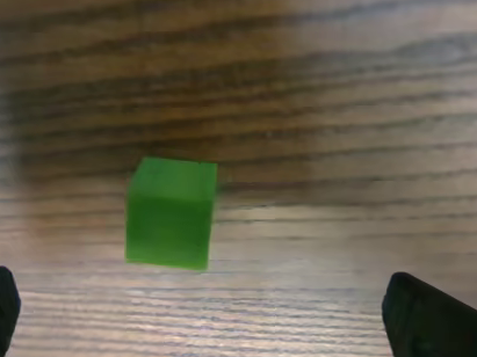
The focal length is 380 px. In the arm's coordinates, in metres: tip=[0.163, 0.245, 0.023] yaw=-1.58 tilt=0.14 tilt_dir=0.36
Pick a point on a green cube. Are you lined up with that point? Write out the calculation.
Green cube: at (171, 212)
Spot straight below the gripper: (203, 256)
Offset right in the image ≈ -0.009 m
Offset up in the image ≈ 0.014 m
Image right, in the arm's axes = (cos(yaw), sin(yaw)) = (cos(-1.58), sin(-1.58)) = (-0.009, -1.000)
Image up, in the arm's axes = (-sin(yaw), cos(yaw)) = (1.000, -0.009)
Move = offset right * image right + offset up * image up = -0.009 * (-0.009, -1.000) + 0.014 * (1.000, -0.009) = (0.014, 0.009) m
New position = tip + move = (0.163, 0.245) + (0.014, 0.009) = (0.177, 0.254) m
Distance to move = sqrt(0.014^2 + 0.009^2) = 0.017 m
Lined up (within 0.02 m)? 0.017 < 0.02, so yes
